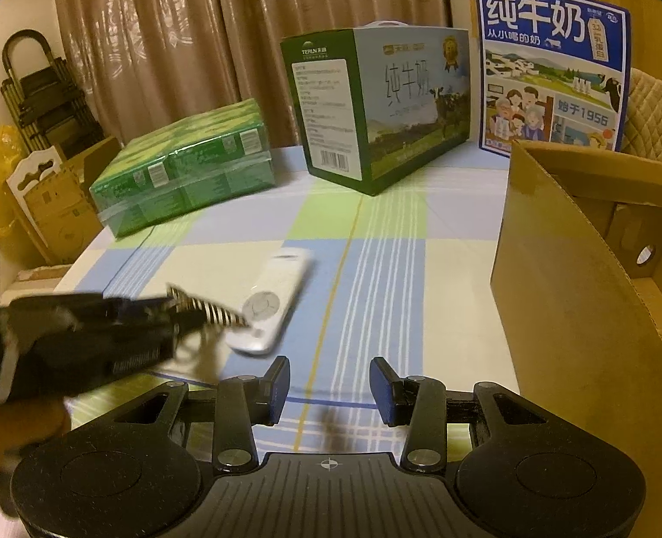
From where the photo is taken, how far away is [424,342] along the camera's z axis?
0.732 feet

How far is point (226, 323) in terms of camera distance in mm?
246

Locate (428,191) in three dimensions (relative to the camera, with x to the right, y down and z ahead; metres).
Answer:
(0.120, -0.096, 0.379)

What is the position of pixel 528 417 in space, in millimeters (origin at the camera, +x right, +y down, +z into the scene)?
(52, 38, 66)

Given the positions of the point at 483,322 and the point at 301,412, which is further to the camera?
the point at 483,322

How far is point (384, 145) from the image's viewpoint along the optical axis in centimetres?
35.7

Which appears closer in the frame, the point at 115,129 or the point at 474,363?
the point at 474,363

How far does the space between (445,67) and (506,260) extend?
0.326 m

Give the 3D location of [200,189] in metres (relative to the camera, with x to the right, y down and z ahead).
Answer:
(-0.177, -0.110, 0.407)

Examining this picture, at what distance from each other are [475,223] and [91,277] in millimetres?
485

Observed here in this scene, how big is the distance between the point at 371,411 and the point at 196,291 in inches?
8.15

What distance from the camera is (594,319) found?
0.095 meters

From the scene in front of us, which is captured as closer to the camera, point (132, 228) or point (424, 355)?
point (424, 355)

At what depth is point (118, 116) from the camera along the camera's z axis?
130.2 cm

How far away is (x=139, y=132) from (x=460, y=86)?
1.578 meters

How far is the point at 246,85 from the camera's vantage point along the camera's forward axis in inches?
44.44

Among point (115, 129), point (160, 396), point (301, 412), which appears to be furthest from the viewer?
point (115, 129)

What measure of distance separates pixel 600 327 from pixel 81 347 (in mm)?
235

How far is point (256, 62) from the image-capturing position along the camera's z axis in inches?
42.97

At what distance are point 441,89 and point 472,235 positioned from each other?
0.765ft

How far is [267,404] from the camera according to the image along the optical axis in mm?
95

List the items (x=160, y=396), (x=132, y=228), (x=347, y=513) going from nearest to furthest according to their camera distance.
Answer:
(x=347, y=513), (x=160, y=396), (x=132, y=228)

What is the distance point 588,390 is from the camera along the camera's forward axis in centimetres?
9.5
